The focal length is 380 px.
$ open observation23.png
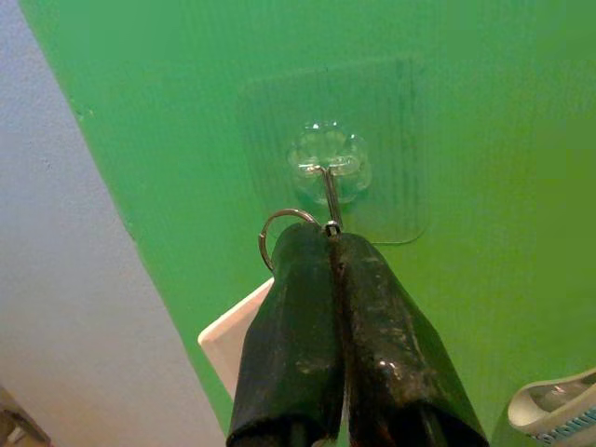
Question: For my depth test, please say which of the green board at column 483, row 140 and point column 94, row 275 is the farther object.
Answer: point column 94, row 275

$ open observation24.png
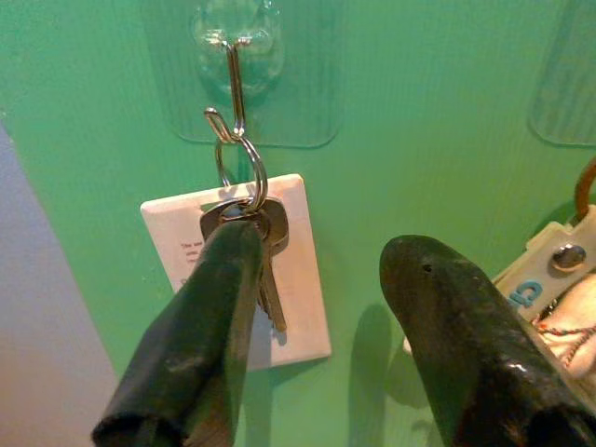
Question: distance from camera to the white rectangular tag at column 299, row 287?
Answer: about 13.7 cm

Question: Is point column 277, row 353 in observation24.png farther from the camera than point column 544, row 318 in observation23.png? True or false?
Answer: true

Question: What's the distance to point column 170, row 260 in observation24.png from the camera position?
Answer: about 13.4 cm

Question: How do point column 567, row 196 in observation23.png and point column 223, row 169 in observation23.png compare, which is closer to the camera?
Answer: point column 567, row 196 in observation23.png

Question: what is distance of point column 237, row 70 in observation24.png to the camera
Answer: about 11.0 cm

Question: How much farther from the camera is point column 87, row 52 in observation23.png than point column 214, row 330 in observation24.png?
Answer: 7.8 cm

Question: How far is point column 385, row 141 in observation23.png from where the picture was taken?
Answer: about 11.2 cm

